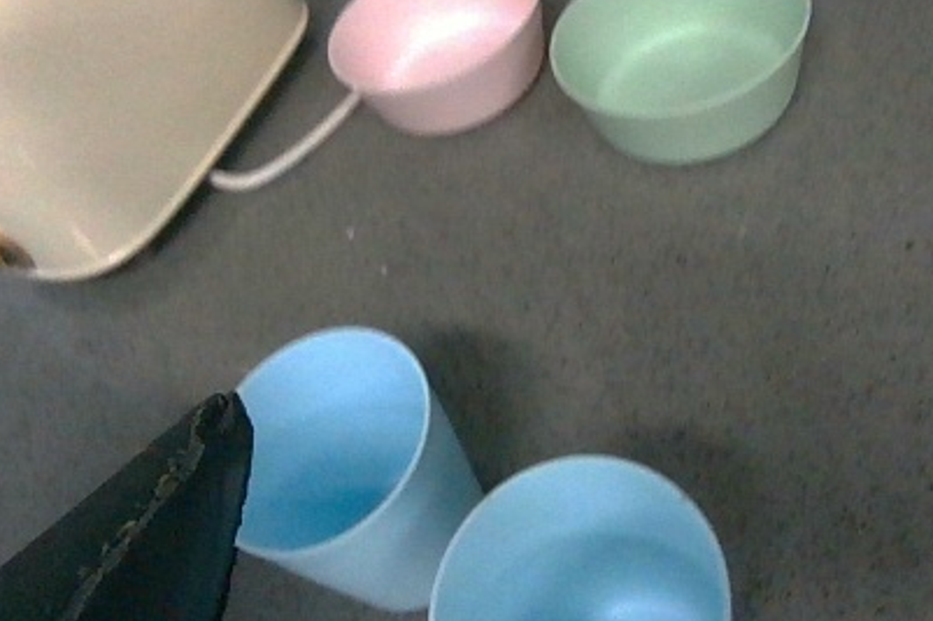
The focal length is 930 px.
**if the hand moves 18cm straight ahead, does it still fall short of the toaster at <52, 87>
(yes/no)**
yes

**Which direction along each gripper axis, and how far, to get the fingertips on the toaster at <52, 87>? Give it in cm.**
left by 22.8; down by 9.8; forward by 32.0

